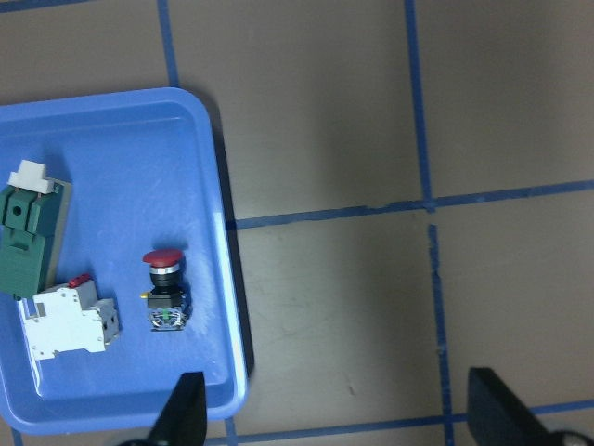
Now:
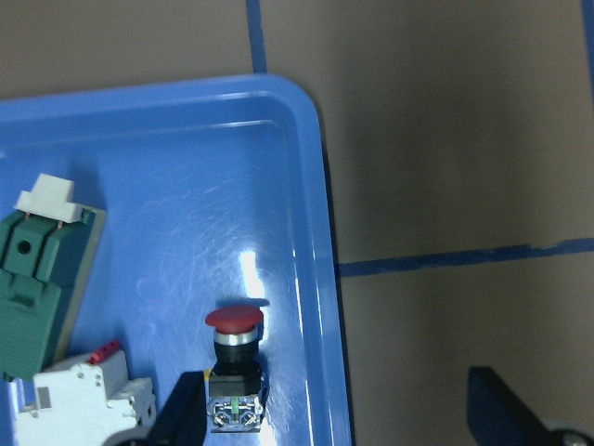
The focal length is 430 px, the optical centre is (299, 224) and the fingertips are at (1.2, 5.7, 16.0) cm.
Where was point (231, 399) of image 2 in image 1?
[162, 310]
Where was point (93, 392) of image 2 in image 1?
[72, 305]
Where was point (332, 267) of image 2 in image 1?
[224, 223]
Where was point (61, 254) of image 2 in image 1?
[42, 214]
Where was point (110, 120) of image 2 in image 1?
[68, 120]
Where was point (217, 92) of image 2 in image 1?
[139, 100]
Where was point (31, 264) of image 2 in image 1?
[23, 222]
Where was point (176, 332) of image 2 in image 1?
[127, 267]
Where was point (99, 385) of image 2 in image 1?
[76, 301]
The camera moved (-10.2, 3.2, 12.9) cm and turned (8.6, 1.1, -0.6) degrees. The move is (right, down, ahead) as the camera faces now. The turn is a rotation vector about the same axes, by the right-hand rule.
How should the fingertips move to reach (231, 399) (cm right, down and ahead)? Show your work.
Same point in image 1: (162, 310)
Lens distortion: small
Without the rotation = (162, 310) rotated by (-8.6, -1.1, 0.6) degrees = (145, 379)
Shift in x = 145 − 231 = -86 px
Pixels from centre = 145 − 299 = -154 px
Depth = (focal length × move right − pixels from centre × move ahead) ÷ shift = (430 × (-10.2) − (-154) × 12.9) ÷ (-86) = (-4386 − (-1986.6)) ÷ (-86) = -2399.4 ÷ (-86) = 27.9 cm
Right of the camera = (x − centre x) × depth ÷ focal length = (231 − 299) × 27.9 ÷ 430 = -4.4 cm
Down from the camera = (y − centre y) × depth ÷ focal length = (399 − 224) × 27.9 ÷ 430 = 11.4 cm
From the fingertips = (right, down, depth) − fingertips = (-4.4, 11.4, 27.9) − (1.2, 5.7, 16.0) = (-5.6, 5.7, 11.9) cm
Is that point where the fingertips would close? no
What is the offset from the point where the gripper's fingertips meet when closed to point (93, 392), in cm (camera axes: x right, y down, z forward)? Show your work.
Same point in image 1: (72, 305)
Lens distortion: small
Without the rotation = (72, 305) rotated by (-8.6, -1.1, 0.6) degrees = (51, 373)
Shift in x = 51 − 93 = -42 px
Pixels from centre = 51 − 299 = -248 px
Depth = (focal length × move right − pixels from centre × move ahead) ÷ shift = (430 × (-10.2) − (-248) × 12.9) ÷ (-42) = (-4386 − (-3199.2)) ÷ (-42) = -1186.8 ÷ (-42) = 28.3 cm
Right of the camera = (x − centre x) × depth ÷ focal length = (93 − 299) × 28.3 ÷ 430 = -13.6 cm
Down from the camera = (y − centre y) × depth ÷ focal length = (392 − 224) × 28.3 ÷ 430 = 11.1 cm
From the fingertips = (right, down, depth) − fingertips = (-13.6, 11.1, 28.3) − (1.2, 5.7, 16.0) = (-14.8, 5.4, 12.3) cm
Is that point where the fingertips would close? no
